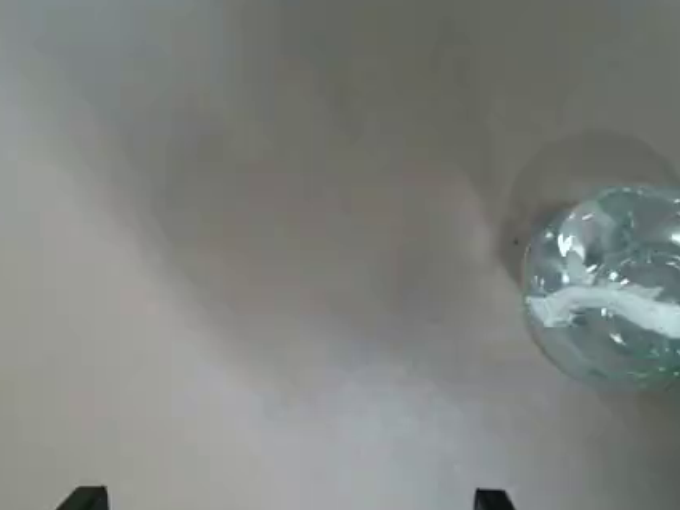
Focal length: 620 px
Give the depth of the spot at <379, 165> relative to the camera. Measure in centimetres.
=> Somewhere near 26.9cm.
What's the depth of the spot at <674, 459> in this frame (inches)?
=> I'd estimate 11.6in.
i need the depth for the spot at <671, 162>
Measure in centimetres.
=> Close to 26.6cm.
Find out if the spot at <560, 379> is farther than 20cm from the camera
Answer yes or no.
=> yes
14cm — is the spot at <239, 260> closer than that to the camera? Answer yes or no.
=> no
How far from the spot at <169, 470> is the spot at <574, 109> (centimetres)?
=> Estimated: 25.0cm.
